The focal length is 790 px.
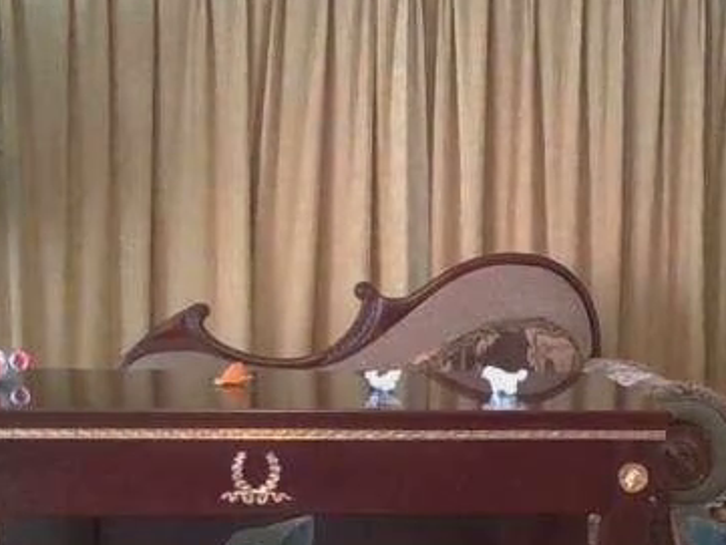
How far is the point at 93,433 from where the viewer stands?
3.692ft

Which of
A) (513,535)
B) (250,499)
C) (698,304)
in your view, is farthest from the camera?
(698,304)

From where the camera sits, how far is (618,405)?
3.660 feet

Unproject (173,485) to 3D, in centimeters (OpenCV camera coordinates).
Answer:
(-26.3, 30.2, 112.2)

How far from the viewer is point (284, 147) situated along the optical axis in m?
3.303

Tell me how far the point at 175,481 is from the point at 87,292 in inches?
92.95

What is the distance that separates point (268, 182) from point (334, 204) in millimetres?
280

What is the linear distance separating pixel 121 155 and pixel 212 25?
0.629m

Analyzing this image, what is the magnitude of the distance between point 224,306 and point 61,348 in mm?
680

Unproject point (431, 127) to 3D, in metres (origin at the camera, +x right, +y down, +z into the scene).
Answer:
(0.291, -0.590, 3.299)

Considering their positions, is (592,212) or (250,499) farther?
(592,212)

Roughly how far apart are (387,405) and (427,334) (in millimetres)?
1526

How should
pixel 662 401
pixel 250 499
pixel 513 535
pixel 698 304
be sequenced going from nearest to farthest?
1. pixel 250 499
2. pixel 513 535
3. pixel 662 401
4. pixel 698 304

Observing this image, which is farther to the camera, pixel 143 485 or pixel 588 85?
pixel 588 85

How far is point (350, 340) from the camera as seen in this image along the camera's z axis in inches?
107.46

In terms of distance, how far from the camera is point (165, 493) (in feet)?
3.686

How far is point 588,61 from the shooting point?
3.260m

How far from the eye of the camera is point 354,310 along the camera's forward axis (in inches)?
127.48

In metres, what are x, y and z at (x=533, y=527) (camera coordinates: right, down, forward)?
(0.337, 0.505, 1.487)

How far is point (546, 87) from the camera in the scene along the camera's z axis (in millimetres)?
3269

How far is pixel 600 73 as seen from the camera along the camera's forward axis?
10.647 ft

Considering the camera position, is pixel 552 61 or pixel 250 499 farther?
pixel 552 61

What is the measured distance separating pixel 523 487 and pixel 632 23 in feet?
8.858
